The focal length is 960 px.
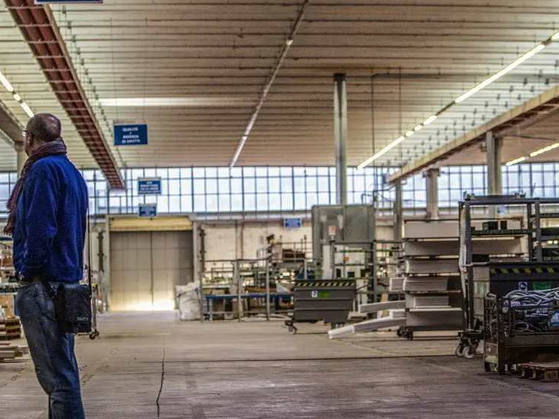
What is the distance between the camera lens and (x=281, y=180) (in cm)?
4941

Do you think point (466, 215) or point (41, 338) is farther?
point (466, 215)

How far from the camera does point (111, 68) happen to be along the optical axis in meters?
26.8

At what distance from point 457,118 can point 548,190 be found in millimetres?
14053

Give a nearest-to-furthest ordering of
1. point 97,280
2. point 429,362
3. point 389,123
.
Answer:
point 429,362 → point 389,123 → point 97,280

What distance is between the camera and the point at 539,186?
49297 mm

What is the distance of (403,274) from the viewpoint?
61.1ft

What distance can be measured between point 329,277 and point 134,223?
25020mm

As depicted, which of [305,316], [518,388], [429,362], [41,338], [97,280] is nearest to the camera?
[41,338]

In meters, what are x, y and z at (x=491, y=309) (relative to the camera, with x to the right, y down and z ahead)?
(2.39, 1.13, 10.85)

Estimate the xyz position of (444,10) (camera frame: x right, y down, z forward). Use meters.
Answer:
(3.80, -4.58, 22.20)

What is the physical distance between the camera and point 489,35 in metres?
24.5

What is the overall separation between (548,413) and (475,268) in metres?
5.66

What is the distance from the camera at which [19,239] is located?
4.84 m

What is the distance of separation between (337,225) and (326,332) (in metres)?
7.00

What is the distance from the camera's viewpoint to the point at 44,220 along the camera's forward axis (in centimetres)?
476

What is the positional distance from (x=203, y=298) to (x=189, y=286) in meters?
2.73

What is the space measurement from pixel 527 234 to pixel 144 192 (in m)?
27.2

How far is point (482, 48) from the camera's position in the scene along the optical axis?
25.8 metres

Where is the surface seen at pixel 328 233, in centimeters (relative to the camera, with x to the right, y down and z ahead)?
(142, 70, 2782)

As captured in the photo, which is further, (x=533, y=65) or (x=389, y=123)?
(x=389, y=123)

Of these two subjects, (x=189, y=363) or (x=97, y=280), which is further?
(x=97, y=280)

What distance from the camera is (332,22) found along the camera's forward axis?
22888 mm
